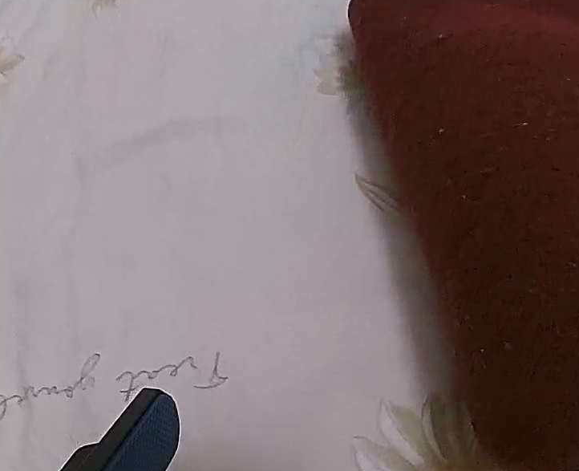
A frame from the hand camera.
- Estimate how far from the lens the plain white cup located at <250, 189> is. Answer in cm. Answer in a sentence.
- I can't answer that: there isn't a plain white cup in the photo.
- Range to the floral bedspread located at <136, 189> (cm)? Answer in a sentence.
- In this image, the depth of the floral bedspread located at <136, 189> is roughly 23.3 cm.
